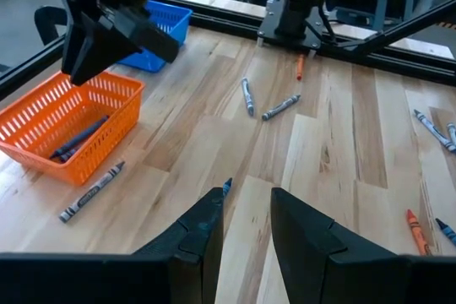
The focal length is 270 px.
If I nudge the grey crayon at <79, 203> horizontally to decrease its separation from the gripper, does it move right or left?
Right
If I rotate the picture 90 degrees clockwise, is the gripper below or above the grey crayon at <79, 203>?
Below
